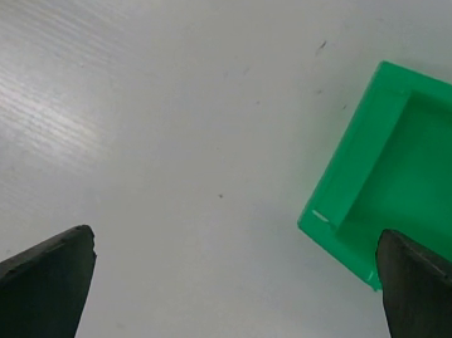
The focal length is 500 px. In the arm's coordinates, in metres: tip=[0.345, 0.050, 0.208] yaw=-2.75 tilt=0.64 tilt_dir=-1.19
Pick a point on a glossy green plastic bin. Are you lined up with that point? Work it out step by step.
Glossy green plastic bin: at (433, 163)
Going straight down, the gripper lands at: (246, 137)
Error right in the image ≈ 0.131 m
Error up in the image ≈ -0.020 m
Image right, in the arm's axes = (cos(yaw), sin(yaw)) = (cos(-2.75), sin(-2.75)) = (-0.924, -0.382)
Image up, in the arm's axes = (-sin(yaw), cos(yaw)) = (0.382, -0.924)
Move = error right × image right + error up × image up = 0.131 × (-0.924, -0.382) + (-0.020) × (0.382, -0.924) = (-0.129, -0.032) m
Target = tip + move = (0.345, 0.050) + (-0.129, -0.032) = (0.216, 0.018) m
Distance to move = √((-0.129)² + (-0.032)²) = 0.133 m
Lined up (within 0.02 m)? 0.133 ≥ 0.02, so no
